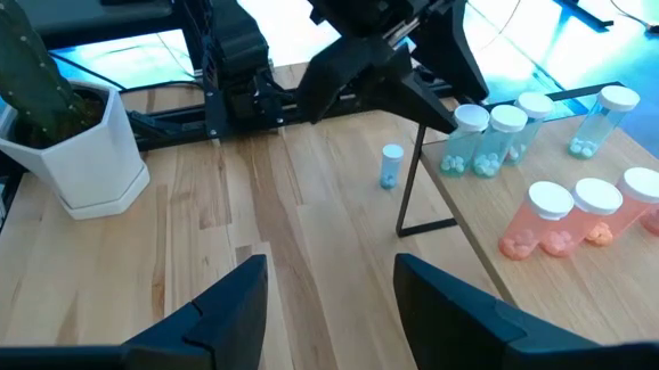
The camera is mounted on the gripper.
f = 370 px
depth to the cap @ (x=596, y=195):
0.233m
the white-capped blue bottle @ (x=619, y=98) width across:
0.026m
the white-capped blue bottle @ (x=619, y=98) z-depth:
0.294m
